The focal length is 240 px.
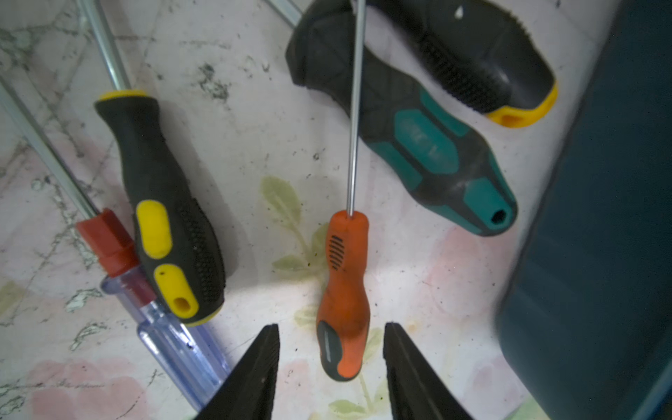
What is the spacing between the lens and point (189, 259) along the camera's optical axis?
87mm

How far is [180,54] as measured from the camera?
88 mm

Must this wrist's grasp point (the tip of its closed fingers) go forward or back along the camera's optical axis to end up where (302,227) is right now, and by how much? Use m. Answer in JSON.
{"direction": "forward", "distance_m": 0.017}

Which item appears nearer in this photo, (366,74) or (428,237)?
(366,74)

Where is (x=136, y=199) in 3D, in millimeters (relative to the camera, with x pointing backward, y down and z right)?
(-83, -2, -69)

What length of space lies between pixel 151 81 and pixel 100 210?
5.6 cm

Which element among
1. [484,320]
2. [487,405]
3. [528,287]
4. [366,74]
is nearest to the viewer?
[366,74]

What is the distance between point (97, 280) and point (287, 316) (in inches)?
3.51

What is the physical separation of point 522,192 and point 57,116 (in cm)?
20.7

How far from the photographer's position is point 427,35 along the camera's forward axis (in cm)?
8.0

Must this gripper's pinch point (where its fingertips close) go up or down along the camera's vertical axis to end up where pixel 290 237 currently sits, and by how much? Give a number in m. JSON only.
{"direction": "up", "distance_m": 0.036}

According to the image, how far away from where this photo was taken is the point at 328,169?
0.11 meters

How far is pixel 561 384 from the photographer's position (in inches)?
4.01

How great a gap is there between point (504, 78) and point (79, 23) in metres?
0.15

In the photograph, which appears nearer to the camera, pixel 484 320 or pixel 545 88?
pixel 545 88

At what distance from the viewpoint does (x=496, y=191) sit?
86mm

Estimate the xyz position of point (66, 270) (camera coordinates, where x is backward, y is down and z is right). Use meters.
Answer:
(-0.105, 0.027, -0.119)

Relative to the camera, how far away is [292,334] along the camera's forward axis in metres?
0.13

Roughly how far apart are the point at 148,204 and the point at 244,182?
3.4 cm

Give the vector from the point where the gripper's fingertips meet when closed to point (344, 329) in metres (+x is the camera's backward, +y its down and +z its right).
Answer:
(-0.006, 0.000, 0.005)

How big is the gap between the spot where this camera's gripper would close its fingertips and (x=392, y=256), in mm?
49

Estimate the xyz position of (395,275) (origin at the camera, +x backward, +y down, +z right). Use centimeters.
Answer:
(-12.7, 3.5, 3.4)

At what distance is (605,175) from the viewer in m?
0.10

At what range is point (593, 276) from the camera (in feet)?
0.31

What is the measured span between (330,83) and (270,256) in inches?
3.04

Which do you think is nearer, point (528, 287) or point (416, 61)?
point (416, 61)

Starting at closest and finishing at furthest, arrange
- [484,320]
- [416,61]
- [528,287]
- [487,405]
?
[416,61] < [528,287] < [484,320] < [487,405]
